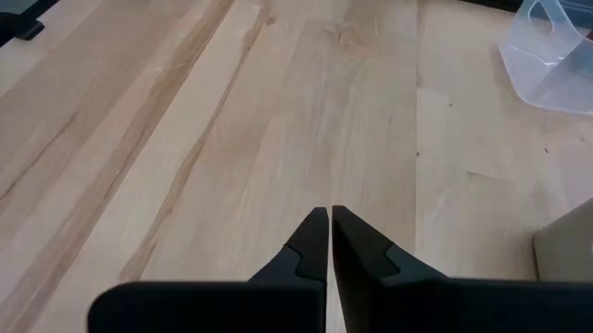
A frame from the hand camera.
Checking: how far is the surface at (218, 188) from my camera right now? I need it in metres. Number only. 0.240
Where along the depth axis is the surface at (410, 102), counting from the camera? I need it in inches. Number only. 12.4
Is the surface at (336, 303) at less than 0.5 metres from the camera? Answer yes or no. Yes
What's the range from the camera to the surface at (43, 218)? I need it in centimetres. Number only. 21.3
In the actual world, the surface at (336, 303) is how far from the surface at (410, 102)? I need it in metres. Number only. 0.216
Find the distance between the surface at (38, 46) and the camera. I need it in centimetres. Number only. 30.1
